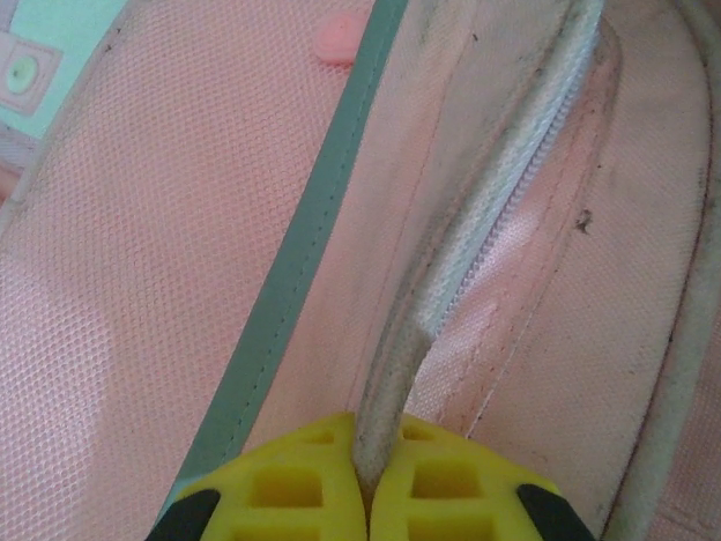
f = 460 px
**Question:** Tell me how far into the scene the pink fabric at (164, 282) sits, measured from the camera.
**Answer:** 10.9 cm or so.

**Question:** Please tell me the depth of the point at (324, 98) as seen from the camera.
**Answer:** Roughly 11.6 cm.

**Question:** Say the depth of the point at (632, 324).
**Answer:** 9.7 cm or so.

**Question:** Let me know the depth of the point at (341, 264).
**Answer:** It's 10.9 cm away.

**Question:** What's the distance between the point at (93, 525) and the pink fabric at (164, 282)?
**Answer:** Looks like 5.6 cm.

